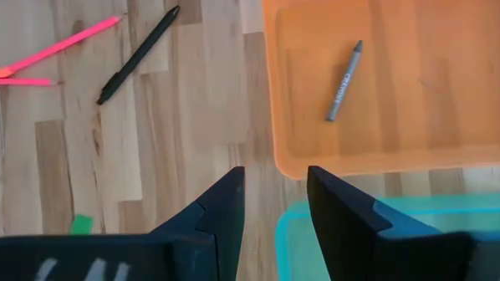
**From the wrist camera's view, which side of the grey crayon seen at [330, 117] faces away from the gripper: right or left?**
right

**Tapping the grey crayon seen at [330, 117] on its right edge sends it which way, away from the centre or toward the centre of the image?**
toward the centre

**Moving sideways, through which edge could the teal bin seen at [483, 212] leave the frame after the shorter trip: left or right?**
right

